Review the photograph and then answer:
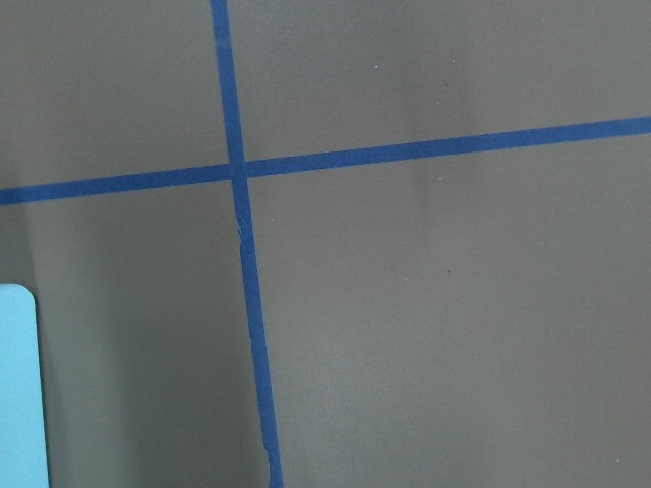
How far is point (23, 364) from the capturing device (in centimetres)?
29.3

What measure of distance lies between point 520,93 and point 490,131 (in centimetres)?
3.0

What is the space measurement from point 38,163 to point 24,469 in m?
0.193

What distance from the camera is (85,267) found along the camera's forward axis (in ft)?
1.006

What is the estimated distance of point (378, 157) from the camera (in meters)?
0.300

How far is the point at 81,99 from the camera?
11.75 inches

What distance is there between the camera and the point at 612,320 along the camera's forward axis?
30.8cm

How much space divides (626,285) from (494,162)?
11.9 cm

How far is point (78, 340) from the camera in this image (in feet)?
1.019

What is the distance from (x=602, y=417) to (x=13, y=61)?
0.449 metres

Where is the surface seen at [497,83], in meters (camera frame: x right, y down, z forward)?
(0.109, -0.100, 0.296)

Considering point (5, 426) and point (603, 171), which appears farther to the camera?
point (603, 171)

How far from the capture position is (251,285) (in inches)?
12.10

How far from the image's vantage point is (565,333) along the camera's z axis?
0.309m

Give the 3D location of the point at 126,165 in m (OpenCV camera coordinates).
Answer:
(-0.128, -0.050, 0.302)

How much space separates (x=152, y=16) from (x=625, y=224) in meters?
0.330

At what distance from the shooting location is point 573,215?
0.303 metres

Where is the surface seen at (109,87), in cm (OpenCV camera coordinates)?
(-13.8, -9.8, 29.8)

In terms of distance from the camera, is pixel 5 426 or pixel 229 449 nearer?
pixel 5 426

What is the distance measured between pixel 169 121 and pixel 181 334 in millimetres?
139

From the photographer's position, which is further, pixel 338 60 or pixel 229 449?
pixel 229 449
